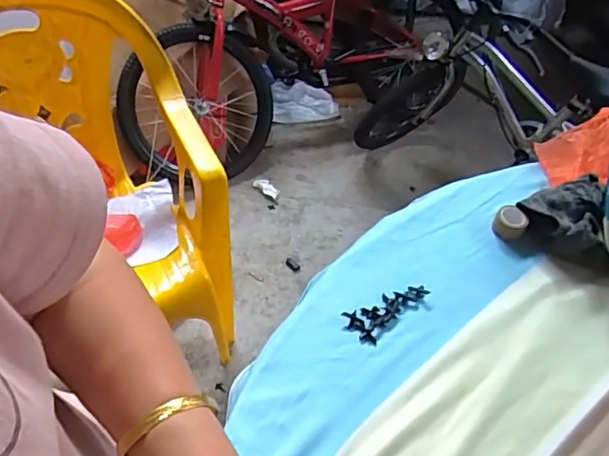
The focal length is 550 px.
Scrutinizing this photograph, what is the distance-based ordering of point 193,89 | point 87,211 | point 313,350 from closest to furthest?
point 87,211 → point 313,350 → point 193,89

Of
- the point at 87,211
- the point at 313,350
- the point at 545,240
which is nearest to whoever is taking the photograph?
the point at 87,211

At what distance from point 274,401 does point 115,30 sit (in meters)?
0.931

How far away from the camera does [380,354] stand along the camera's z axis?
57.3cm

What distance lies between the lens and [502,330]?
23.29 inches

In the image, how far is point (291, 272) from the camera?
65.30 inches

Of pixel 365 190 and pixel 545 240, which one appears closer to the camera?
pixel 545 240

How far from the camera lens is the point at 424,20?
2.740 meters

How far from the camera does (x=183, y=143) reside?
111.1 cm

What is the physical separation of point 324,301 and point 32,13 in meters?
0.890

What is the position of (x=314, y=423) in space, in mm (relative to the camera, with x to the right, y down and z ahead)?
(10, 187, 522)

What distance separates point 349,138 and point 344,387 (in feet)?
5.385

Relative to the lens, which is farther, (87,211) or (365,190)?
(365,190)

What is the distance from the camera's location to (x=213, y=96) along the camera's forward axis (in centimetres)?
191.5

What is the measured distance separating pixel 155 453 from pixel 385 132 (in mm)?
1903

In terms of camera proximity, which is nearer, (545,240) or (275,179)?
(545,240)

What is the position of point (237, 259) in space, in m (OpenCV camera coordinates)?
(-0.208, 0.097, 1.680)

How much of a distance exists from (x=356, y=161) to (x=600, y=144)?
4.309ft

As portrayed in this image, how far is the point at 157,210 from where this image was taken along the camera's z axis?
4.120ft

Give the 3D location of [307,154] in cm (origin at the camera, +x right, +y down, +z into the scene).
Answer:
(1.1, -27.8, 204.4)

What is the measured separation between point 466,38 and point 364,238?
1125 millimetres

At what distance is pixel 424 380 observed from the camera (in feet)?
1.817

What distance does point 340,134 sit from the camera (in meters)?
2.102
